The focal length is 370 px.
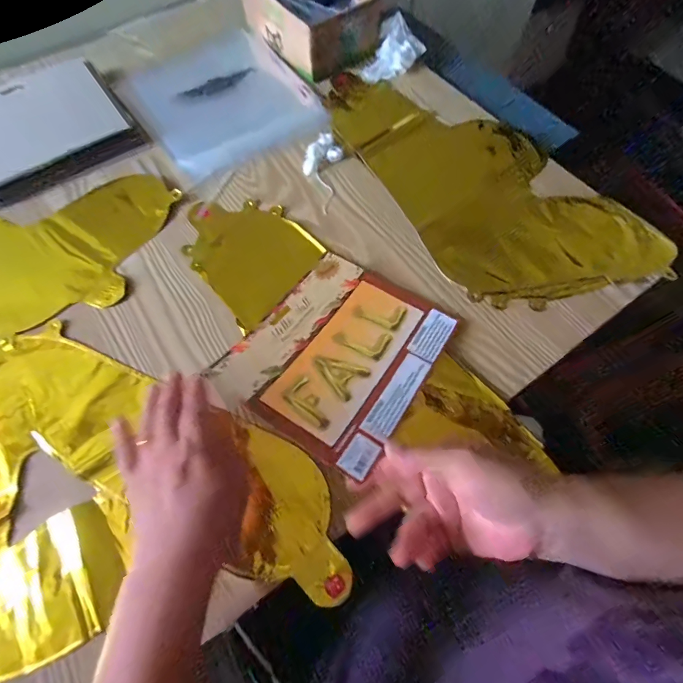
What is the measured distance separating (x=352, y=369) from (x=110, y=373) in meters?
0.237

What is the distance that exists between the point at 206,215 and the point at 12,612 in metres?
0.400

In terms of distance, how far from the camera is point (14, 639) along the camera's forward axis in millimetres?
277

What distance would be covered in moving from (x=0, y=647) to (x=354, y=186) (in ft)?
1.747

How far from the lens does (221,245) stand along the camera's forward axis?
420 mm

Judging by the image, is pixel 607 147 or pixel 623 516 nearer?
pixel 623 516

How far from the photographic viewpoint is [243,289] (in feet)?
1.303

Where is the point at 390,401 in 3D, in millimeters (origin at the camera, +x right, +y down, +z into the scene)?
(42, 52, 318)

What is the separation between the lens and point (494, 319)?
378 millimetres

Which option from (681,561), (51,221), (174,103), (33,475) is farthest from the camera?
(174,103)

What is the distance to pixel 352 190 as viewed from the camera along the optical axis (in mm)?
456

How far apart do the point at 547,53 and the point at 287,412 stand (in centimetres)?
46.9

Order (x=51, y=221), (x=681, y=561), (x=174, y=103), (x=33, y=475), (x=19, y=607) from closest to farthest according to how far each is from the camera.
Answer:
(x=681, y=561) < (x=19, y=607) < (x=33, y=475) < (x=51, y=221) < (x=174, y=103)

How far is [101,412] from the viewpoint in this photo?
1.121ft

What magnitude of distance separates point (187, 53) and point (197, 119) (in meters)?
0.176

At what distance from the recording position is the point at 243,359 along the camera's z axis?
0.332m

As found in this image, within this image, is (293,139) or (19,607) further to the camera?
(293,139)

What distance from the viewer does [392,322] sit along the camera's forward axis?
363mm

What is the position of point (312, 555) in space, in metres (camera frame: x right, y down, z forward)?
(-0.022, 0.167, 0.288)

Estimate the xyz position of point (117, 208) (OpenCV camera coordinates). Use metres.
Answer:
(-0.265, -0.158, 0.438)

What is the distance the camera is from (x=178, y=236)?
42.5cm

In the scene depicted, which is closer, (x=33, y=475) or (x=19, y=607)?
(x=19, y=607)

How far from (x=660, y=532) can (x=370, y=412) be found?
0.718ft
